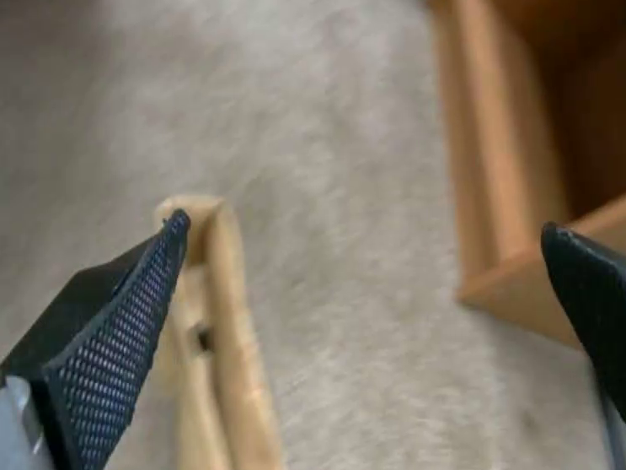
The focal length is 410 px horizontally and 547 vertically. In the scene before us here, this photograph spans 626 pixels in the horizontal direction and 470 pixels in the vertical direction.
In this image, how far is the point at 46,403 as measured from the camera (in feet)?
0.229

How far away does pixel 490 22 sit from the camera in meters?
0.517

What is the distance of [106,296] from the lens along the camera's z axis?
0.286 ft

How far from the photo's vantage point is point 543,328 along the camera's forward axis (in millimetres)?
402

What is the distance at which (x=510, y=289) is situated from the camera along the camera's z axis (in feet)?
1.145

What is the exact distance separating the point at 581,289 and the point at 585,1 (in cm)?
58.0

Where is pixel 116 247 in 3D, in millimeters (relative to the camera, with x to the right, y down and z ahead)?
(-106, 5, 228)

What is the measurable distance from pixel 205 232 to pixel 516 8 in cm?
50.6

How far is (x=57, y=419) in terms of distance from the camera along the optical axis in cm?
7.0

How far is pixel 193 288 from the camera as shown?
0.793 ft

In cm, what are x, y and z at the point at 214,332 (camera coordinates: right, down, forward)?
(-5.5, 4.1, 23.5)

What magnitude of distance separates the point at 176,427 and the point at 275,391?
0.196 ft

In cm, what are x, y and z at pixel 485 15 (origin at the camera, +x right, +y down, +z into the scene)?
(22.2, -21.2, 51.5)

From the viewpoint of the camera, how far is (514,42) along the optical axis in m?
0.543

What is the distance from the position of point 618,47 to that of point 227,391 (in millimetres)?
635

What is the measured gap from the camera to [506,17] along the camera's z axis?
1.789 feet

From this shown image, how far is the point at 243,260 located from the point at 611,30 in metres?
0.590

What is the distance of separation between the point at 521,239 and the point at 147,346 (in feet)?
1.309
